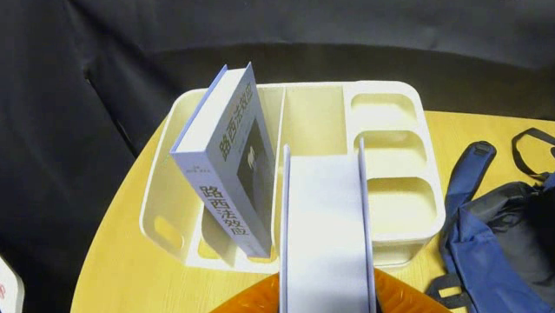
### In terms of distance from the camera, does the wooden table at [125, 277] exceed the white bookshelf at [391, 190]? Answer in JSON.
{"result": true}

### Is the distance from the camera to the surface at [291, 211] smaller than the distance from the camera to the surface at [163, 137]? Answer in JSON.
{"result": true}

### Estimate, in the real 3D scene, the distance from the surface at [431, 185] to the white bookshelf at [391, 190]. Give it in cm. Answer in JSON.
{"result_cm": 4.7}

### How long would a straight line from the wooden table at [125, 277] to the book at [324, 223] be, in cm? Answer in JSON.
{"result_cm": 42.2}

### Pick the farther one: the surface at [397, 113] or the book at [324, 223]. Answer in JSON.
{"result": "surface at [397, 113]"}

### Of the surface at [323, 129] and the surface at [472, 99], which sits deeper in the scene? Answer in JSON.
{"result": "surface at [472, 99]"}

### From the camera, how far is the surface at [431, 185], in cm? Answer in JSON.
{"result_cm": 26.1}

